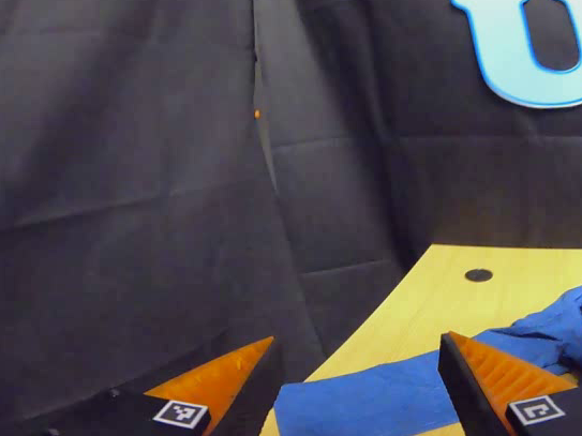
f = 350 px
A string stretched from point (308, 321) to point (293, 203) would measure 0.373 metres.
Measured in 3D, the distance from point (545, 57) to point (507, 363) is 0.661 metres.
Point (293, 203) appears at a camera distance of 0.861 metres.
Judging by eye, point (507, 363) is 0.098 metres from the camera.
Looking at point (545, 57) and point (539, 360), what sits nearer the lens is point (539, 360).
The distance from the camera to point (466, 38) comes out to 0.536 metres.
The image puts point (308, 321) at a depth of 0.910 metres.
